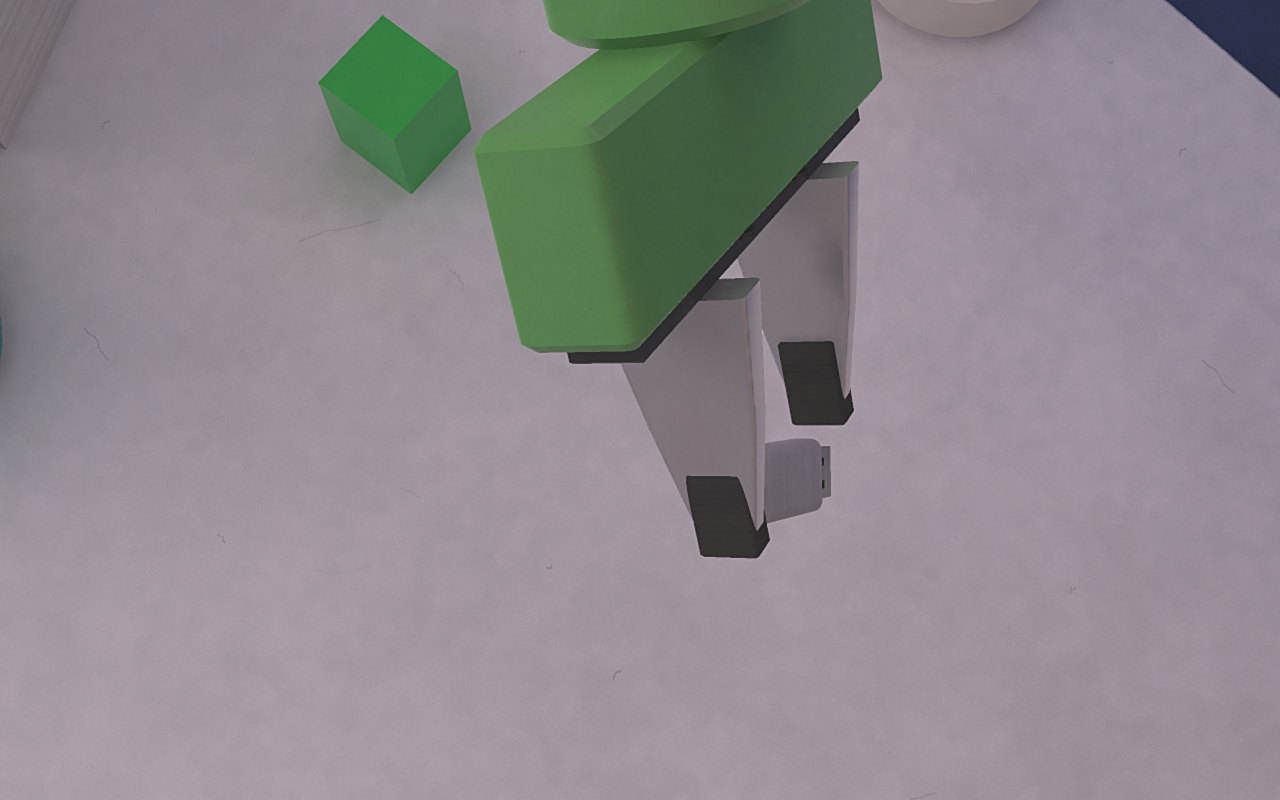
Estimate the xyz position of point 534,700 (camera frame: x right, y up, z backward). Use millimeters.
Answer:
(-39, -111, -683)

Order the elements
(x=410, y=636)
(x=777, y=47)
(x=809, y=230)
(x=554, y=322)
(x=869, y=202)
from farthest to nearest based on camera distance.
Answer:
(x=869, y=202)
(x=410, y=636)
(x=809, y=230)
(x=777, y=47)
(x=554, y=322)

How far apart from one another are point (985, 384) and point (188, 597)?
315 millimetres

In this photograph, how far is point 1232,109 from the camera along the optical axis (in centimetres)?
75.2

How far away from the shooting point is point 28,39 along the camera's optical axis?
74.7 cm

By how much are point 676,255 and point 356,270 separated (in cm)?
42.2

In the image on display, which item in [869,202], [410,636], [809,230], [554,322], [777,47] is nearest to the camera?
[554,322]

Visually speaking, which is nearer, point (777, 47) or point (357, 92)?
point (777, 47)

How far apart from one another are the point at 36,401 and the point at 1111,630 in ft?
1.38

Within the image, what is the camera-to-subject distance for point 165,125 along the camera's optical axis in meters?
0.76

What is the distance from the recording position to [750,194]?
0.37 metres

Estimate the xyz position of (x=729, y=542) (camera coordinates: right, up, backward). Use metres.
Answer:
(0.019, -0.030, -0.385)

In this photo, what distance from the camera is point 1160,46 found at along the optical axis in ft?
2.50

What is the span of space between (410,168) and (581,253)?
0.43 metres

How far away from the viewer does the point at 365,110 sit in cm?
70.4

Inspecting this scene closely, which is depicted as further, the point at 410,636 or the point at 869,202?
the point at 869,202

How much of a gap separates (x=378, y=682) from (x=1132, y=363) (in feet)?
1.03

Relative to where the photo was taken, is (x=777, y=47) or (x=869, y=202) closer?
(x=777, y=47)

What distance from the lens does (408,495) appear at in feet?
2.33

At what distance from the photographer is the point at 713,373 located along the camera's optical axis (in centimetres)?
36.5

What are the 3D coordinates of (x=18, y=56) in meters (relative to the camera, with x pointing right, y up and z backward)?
(-0.249, 0.138, -0.743)

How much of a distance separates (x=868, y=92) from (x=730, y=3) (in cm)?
9.5

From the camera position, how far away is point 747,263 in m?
0.42
